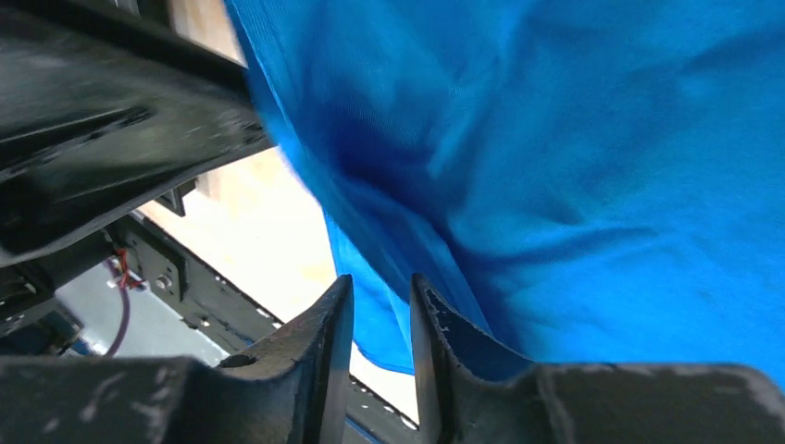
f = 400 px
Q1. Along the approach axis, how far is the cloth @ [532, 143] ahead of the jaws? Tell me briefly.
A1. Roughly 1in.

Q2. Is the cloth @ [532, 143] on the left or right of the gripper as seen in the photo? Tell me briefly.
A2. Should be right.

